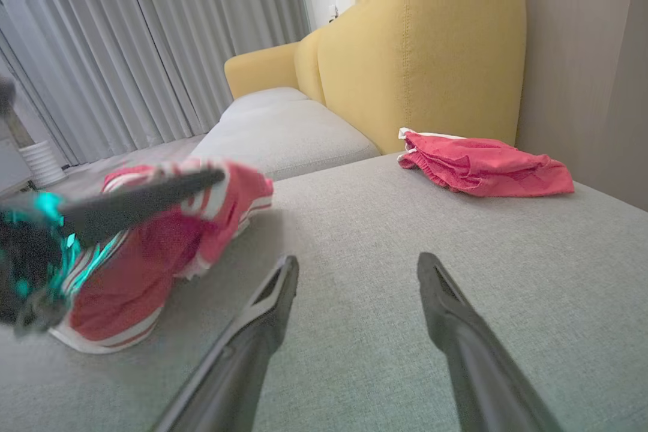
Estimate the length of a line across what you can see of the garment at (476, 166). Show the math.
Actual span ≈ 21.1 cm
Edge pixels: (399, 156), (571, 179)
Apparent span = √((571 − 399)² + (179 − 156)²) = 174 px
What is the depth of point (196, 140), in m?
3.189
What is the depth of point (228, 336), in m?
0.074
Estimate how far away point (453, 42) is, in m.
0.583
